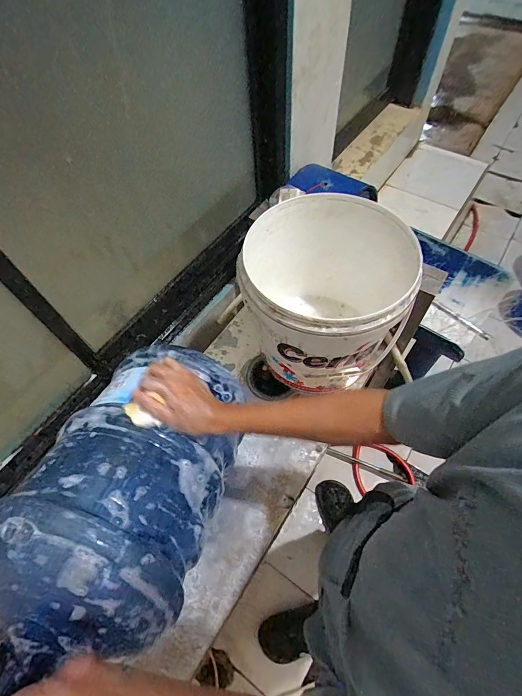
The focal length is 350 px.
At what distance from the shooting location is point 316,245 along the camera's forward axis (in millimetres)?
783

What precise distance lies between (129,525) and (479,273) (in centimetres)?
104.8

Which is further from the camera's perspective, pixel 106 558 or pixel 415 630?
pixel 106 558

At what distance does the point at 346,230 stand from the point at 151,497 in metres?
0.606

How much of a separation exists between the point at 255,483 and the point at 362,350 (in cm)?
33.5

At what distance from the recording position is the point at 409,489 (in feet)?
1.778

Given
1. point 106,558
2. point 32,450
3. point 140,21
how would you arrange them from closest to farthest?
point 106,558 → point 140,21 → point 32,450

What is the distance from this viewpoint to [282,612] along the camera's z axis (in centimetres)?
116.2

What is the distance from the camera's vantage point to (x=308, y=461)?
0.728 meters

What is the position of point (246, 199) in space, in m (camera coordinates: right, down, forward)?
(-0.040, -0.421, 1.000)

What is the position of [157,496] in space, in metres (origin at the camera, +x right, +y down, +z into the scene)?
(-0.125, 0.179, 0.425)

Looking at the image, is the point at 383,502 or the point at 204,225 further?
the point at 204,225

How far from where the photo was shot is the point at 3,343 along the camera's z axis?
580 millimetres

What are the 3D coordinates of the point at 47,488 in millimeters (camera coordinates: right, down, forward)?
(-238, 157, 396)

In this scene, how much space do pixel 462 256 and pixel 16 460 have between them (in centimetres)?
120.0

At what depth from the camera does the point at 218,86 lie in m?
0.728

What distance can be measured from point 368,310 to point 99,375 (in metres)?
0.656

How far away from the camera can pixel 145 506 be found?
0.410m

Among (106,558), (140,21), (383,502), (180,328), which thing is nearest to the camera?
(106,558)

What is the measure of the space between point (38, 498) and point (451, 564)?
1.314 feet

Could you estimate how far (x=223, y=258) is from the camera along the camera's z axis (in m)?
0.967

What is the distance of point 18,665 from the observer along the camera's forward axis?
34.5cm
